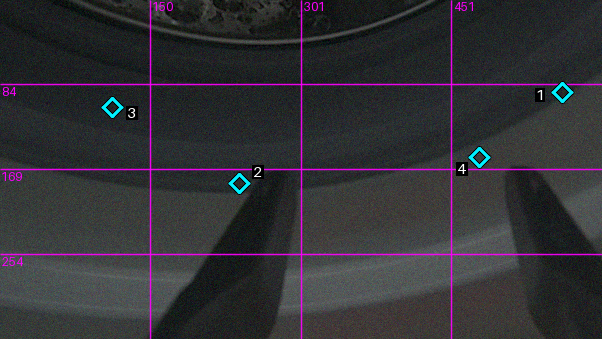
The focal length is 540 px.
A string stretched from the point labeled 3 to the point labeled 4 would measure 0.152 metres.
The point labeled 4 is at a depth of 0.226 metres.
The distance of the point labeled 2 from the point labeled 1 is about 0.145 metres.
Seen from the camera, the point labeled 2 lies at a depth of 0.251 metres.
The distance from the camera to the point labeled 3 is 0.226 metres.
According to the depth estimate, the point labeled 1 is 0.199 metres from the camera.
